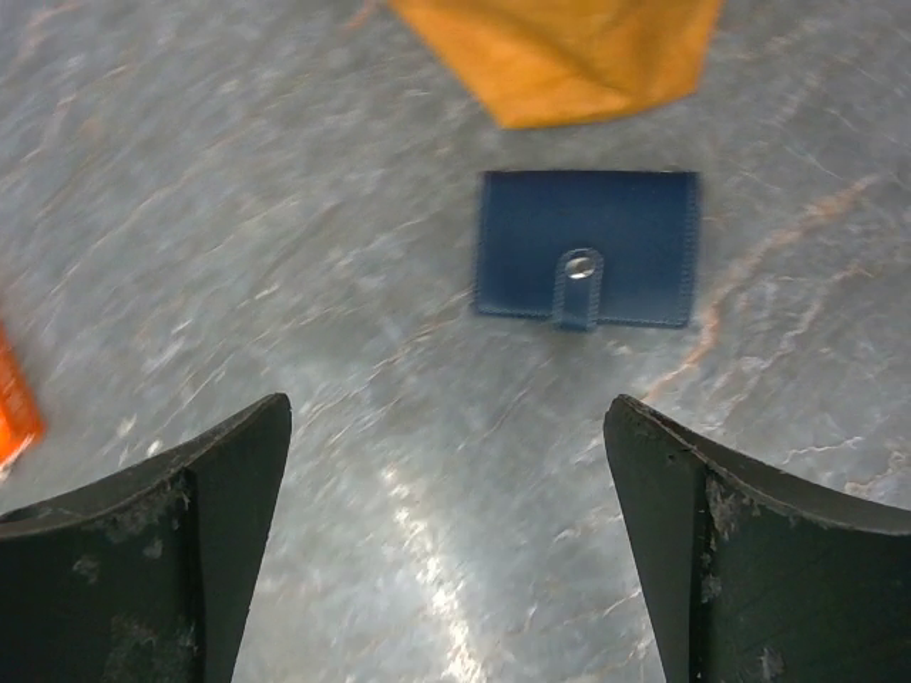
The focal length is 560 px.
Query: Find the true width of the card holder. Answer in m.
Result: 0.102
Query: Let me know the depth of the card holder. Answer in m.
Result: 0.264
